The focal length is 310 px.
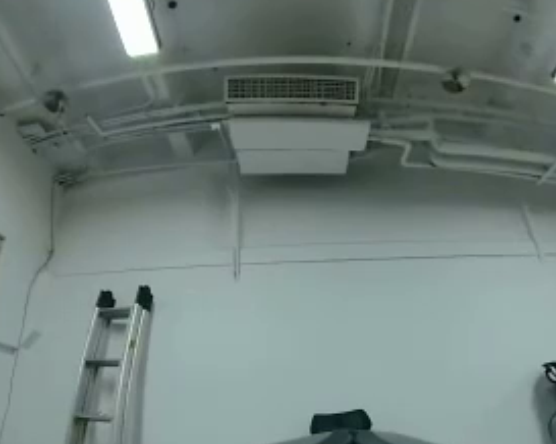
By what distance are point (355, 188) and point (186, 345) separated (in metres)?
6.917

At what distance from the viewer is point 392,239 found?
28.668 ft

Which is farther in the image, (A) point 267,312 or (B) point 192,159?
(B) point 192,159

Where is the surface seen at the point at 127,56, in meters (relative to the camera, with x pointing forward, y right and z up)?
(8.244, -4.175, 4.544)

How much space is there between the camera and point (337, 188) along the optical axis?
10077 millimetres

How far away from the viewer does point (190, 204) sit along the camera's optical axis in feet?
33.699

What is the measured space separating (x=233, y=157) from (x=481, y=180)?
8838 millimetres

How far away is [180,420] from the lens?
21.227 feet

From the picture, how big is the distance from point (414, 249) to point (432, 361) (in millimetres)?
3383

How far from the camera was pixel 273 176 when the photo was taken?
34.930ft

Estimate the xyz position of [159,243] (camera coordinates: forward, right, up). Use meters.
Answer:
(9.556, -3.600, -0.567)

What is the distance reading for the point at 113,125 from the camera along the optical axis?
930.8cm

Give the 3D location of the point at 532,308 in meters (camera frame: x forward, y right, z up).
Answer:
(6.791, 7.397, -2.284)

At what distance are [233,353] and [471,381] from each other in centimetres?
615.2

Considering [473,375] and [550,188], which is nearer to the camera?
[473,375]

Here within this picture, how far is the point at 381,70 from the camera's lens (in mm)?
8773

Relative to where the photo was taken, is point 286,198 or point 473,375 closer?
point 473,375

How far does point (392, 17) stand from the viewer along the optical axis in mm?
7564

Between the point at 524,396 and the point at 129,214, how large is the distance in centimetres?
1309.5

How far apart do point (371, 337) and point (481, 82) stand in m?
9.136

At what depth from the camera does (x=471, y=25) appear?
24.573 feet
